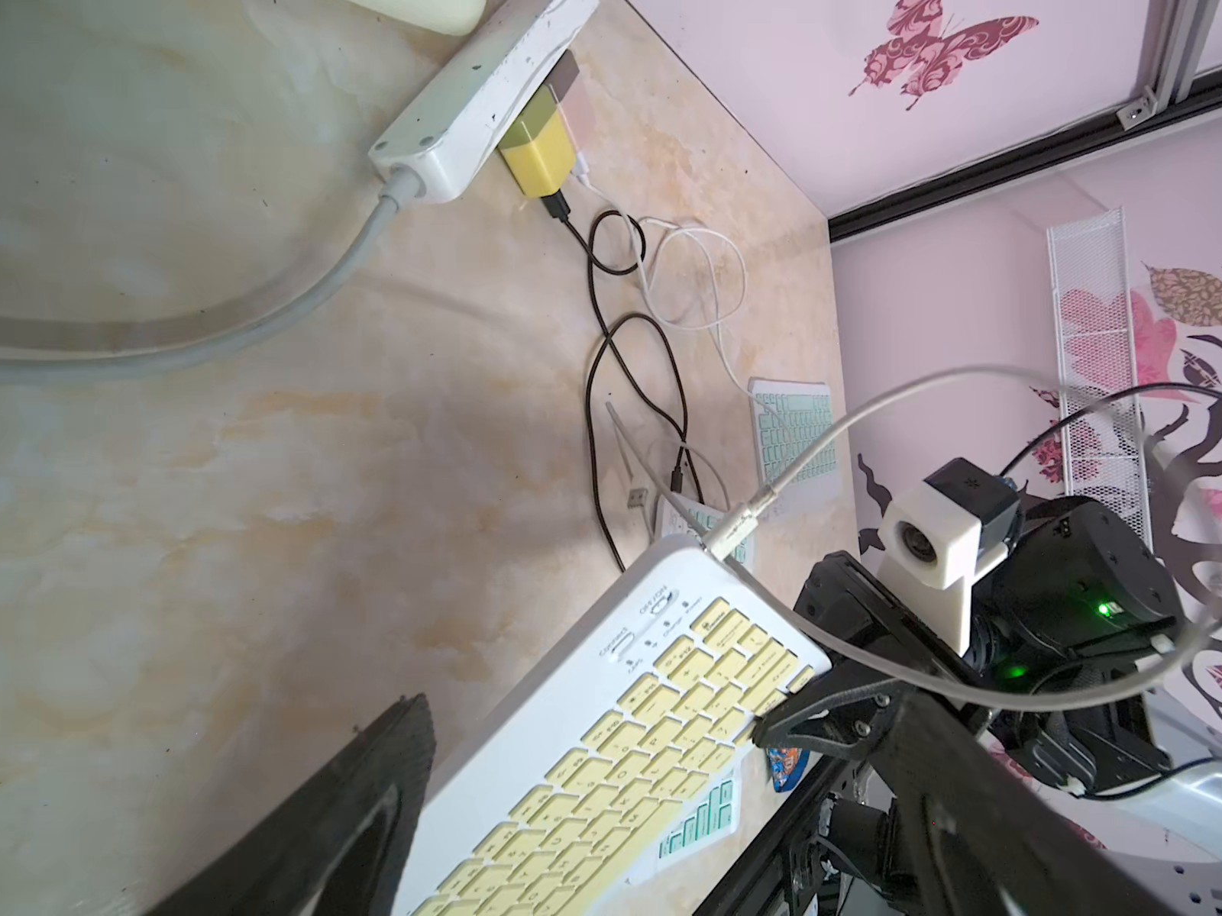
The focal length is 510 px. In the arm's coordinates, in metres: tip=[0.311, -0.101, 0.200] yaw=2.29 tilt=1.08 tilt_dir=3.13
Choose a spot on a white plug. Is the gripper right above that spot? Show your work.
White plug: at (735, 533)
Going straight down, the gripper lands at: (304, 647)
Gap right in the picture ≈ 0.053 m
Gap up in the picture ≈ 0.038 m
Picture right, in the arm's axes = (cos(yaw), sin(yaw)) = (cos(2.29), sin(2.29)) = (-0.659, 0.752)
Picture up, in the arm's axes = (-sin(yaw), cos(yaw)) = (-0.752, -0.659)
Move = gap right * picture right + gap up * picture up = 0.053 * (-0.659, 0.752) + 0.038 * (-0.752, -0.659) = (-0.064, 0.015) m
Goal = tip + move = (0.311, -0.101) + (-0.064, 0.015) = (0.247, -0.086) m
Distance to move = sqrt((-0.064)^2 + 0.015^2) = 0.066 m
Lined up (within 0.02 m)? 0.066 >= 0.02, so no
